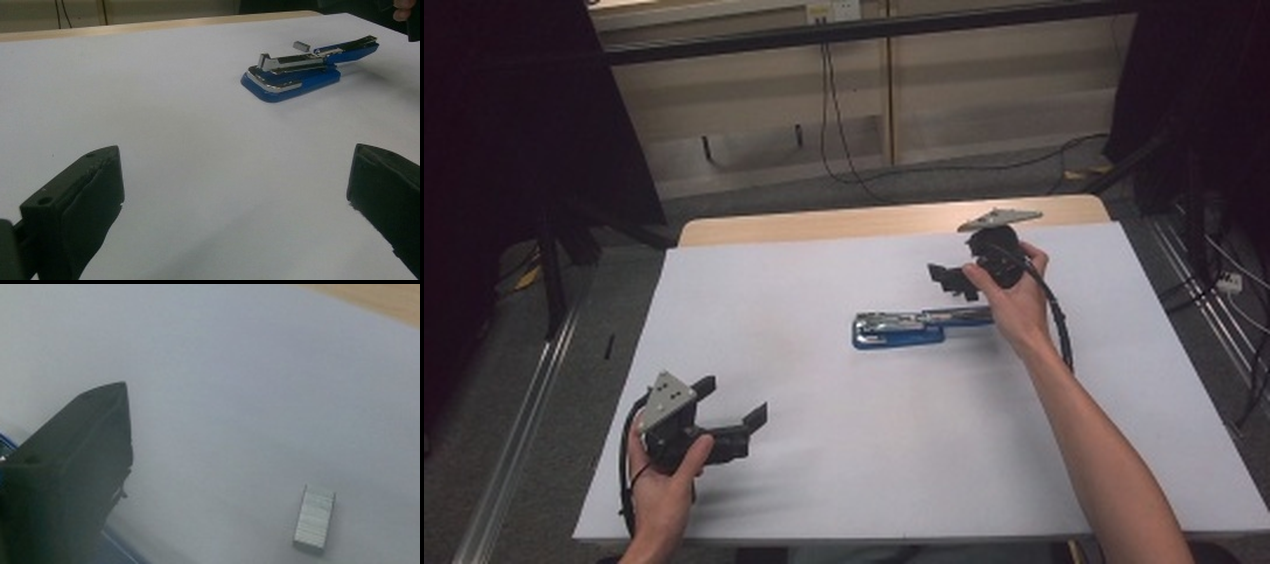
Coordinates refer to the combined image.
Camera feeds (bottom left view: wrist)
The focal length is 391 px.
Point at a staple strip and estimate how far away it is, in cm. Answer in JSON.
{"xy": [315, 518], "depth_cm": 15.5}
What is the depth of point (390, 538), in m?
0.154
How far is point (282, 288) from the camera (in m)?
0.255
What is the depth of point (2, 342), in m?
0.241
